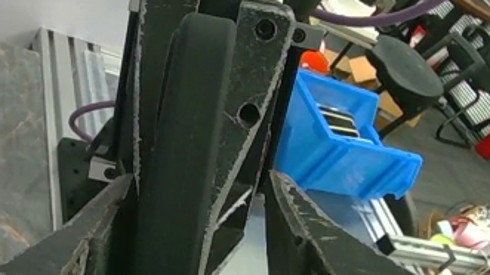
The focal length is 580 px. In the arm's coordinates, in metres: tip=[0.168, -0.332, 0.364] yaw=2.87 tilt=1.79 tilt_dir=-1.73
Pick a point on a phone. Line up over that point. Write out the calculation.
Phone: pixel (169, 197)
Where the gripper would land: below the image
Error right in the image ~ -0.019 m
Error up in the image ~ -0.033 m, after correcting for the viewing angle (in raw pixels, the point is above the landing spot)
Image right, in the arm's axes = (cos(yaw), sin(yaw)) = (cos(2.87), sin(2.87)) = (-0.963, 0.268)
Image up, in the arm's axes = (-sin(yaw), cos(yaw)) = (-0.268, -0.963)
Move = error right * image right + error up * image up = -0.019 * (-0.963, 0.268) + (-0.033) * (-0.268, -0.963) = (0.027, 0.027) m
Target = tip + move = (0.168, -0.332) + (0.027, 0.027) = (0.195, -0.305) m
Distance to move = sqrt(0.027**2 + 0.027**2) = 0.038 m
Lined up before moving (within 0.02 m)? 0.038 >= 0.02, so no
